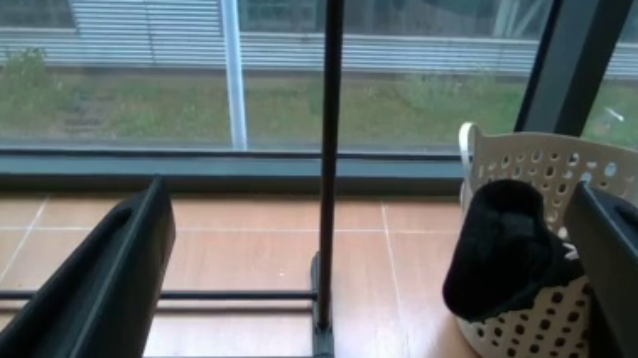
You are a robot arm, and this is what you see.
(1) Depth estimate for the surface at (623,9), please. (in m) No need to be exact.
Solution: 1.0
(2) If I'm looking through this camera, how far away is the surface at (427,36) (m)? No need to be exact.
Solution: 1.3
(3) Depth of the surface at (503,108) from the viewer (m)? No need to be exact.
Solution: 1.4
(4) Between the surface at (503,108) and the surface at (623,9), how far is it (m)? No need to be exact.
Solution: 0.4
(5) Determine whether the surface at (583,98) or the surface at (421,86) is closer to the camera.
Solution: surface at (583,98)
(6) Estimate, in the real 3D scene, the distance from the surface at (427,36) to the surface at (93,102). (in m) No need to be exact.
Solution: 0.8
(7) What's the range from the camera to the surface at (93,102) (m)? No need to be exact.
Solution: 1.3
(8) The surface at (318,200) is less than 2 meters from camera, true? Answer yes or no.
Solution: Yes
